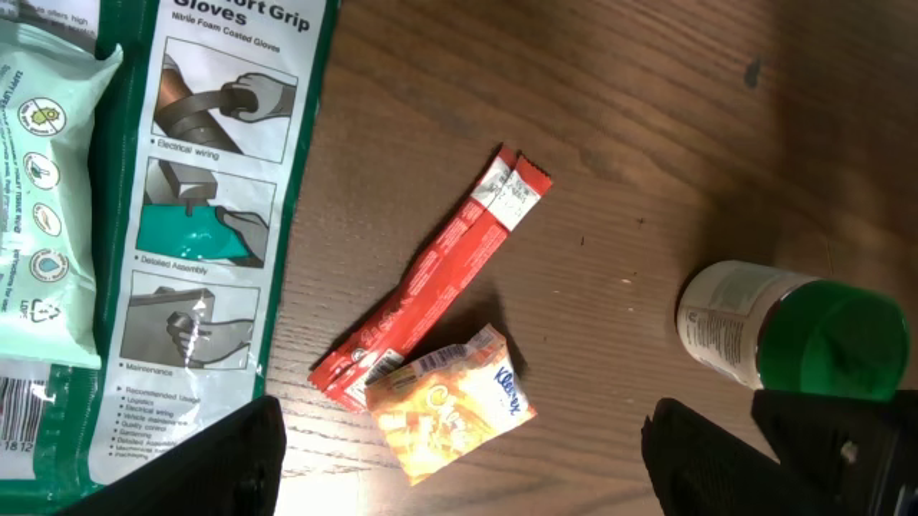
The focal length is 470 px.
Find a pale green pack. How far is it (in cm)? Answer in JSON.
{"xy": [55, 79], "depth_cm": 15.7}
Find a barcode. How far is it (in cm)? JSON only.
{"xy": [20, 403], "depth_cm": 19.1}
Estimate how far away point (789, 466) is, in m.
0.19
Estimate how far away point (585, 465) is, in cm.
28.8
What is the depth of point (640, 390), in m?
0.29
